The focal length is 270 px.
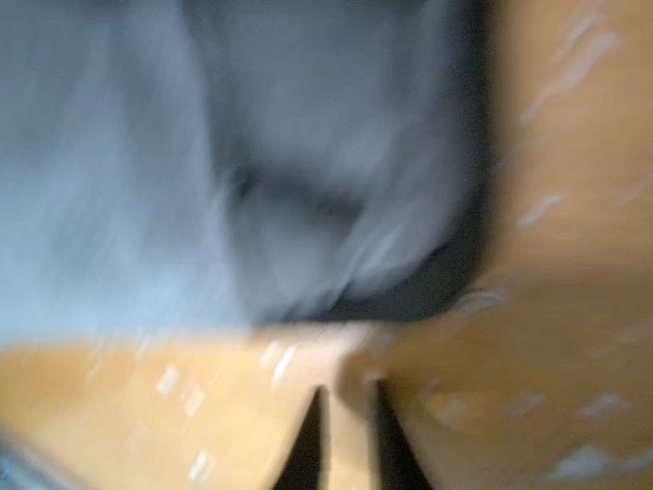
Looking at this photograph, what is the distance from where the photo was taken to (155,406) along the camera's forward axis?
149 mm

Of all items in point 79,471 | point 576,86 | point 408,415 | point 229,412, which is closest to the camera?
point 576,86

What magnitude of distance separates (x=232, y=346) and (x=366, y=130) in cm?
9.9

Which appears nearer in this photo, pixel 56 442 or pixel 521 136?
pixel 521 136

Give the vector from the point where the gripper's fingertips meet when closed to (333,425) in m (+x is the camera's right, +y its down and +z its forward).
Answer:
(-0.002, 0.014, 0.009)

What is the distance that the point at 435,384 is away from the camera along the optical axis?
0.088m

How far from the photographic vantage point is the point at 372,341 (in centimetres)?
9.5

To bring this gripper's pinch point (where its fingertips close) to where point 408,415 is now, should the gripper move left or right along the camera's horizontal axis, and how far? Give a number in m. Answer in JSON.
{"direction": "right", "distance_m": 0.024}

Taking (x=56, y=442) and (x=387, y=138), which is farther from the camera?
(x=56, y=442)

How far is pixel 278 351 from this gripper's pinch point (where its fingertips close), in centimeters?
3.0

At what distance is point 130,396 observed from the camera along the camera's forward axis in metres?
0.156

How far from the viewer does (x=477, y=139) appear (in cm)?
7.4

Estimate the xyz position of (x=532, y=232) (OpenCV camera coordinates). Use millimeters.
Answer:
(56, -3, 72)

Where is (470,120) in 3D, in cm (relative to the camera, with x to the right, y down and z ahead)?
(4.0, -3.2, 7.3)

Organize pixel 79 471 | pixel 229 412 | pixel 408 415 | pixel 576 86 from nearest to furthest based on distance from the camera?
pixel 576 86
pixel 408 415
pixel 229 412
pixel 79 471

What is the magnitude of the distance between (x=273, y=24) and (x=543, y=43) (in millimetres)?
71

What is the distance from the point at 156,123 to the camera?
8.2cm

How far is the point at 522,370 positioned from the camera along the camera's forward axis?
0.077m

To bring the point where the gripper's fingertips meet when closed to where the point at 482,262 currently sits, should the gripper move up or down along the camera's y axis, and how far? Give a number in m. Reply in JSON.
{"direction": "up", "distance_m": 0.046}

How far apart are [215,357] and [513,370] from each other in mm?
115

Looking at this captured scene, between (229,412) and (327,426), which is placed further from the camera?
(229,412)

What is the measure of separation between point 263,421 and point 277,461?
1.7 cm

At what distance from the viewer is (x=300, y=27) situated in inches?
2.91

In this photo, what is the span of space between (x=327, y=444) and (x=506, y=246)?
9.3 centimetres

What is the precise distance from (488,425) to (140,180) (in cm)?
12.8

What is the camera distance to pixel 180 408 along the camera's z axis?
14.1 centimetres

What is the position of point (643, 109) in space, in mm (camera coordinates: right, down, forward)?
(75, -30, 62)
